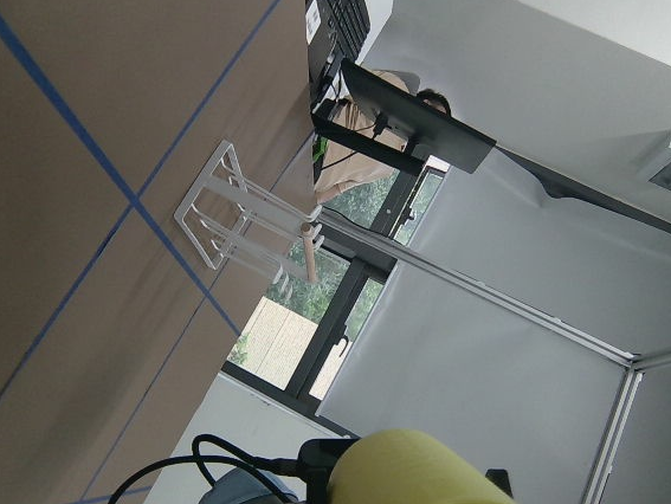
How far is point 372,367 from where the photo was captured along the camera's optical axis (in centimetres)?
257.8

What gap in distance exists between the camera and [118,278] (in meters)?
0.673

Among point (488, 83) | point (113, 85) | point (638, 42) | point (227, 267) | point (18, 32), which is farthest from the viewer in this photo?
point (488, 83)

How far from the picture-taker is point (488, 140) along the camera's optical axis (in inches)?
38.25

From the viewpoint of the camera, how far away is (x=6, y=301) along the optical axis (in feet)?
1.637

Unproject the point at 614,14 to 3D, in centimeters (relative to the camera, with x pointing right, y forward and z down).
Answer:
(107.3, 212.5, -91.2)

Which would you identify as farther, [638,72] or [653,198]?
[653,198]

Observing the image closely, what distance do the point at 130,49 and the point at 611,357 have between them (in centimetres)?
129.7

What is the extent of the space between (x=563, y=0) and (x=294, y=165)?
63.29 inches

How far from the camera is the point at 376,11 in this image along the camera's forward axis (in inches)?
61.47

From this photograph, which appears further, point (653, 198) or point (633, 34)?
point (653, 198)

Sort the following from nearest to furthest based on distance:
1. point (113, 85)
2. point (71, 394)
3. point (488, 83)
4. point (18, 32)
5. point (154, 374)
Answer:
point (18, 32), point (113, 85), point (71, 394), point (154, 374), point (488, 83)

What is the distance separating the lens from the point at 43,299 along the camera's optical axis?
54.9cm

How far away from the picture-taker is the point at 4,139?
0.414 meters

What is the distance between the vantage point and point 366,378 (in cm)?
256.9

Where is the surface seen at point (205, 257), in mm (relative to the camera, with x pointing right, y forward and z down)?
(-211, 894, 9)

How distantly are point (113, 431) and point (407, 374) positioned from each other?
185.0 centimetres

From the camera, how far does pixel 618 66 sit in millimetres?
2191

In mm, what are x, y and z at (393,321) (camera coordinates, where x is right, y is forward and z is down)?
(277, 2620, 331)

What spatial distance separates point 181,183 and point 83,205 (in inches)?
7.28

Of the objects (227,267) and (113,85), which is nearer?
(113,85)

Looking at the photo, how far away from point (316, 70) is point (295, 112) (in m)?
0.166

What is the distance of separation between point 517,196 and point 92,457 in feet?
8.325
